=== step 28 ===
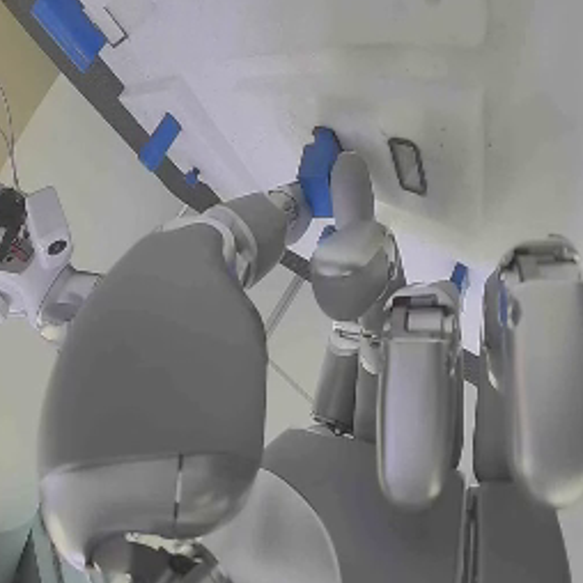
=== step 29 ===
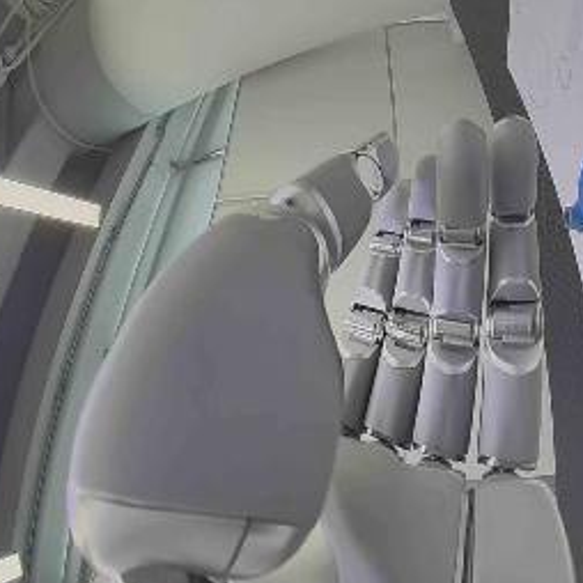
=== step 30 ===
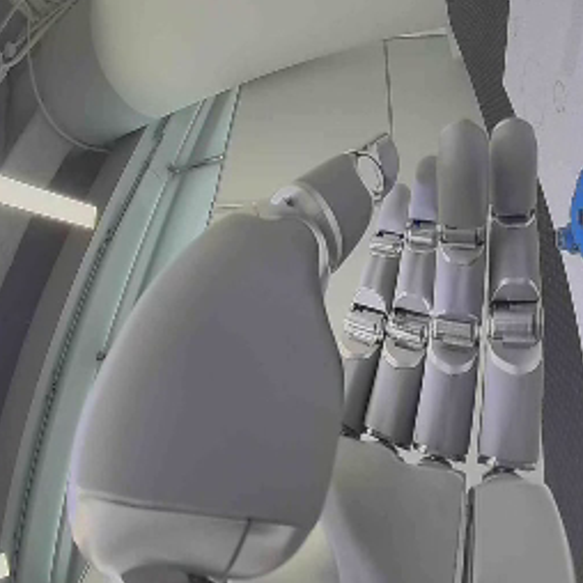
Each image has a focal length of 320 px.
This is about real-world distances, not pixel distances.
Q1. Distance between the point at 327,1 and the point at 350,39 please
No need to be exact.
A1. 17 cm

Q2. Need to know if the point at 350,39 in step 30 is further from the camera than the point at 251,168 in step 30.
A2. no

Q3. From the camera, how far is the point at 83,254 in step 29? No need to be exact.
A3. 128 cm

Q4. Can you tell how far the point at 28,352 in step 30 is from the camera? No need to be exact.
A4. 117 cm

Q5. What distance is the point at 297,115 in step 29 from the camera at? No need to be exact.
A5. 128 cm

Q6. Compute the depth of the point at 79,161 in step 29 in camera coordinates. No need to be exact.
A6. 141 cm

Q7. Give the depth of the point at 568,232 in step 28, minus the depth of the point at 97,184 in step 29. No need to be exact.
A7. -135 cm

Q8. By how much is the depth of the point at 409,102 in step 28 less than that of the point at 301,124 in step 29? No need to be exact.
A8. 118 cm

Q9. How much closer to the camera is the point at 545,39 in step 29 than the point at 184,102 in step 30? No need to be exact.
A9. 111 cm

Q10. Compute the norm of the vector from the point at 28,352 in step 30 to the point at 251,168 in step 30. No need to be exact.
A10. 126 cm

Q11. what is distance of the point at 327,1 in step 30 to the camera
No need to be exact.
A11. 89 cm

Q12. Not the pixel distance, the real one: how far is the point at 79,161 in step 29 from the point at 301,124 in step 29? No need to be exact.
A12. 122 cm

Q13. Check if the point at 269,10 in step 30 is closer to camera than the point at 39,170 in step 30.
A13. yes

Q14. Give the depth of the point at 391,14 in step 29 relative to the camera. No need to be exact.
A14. 94 cm

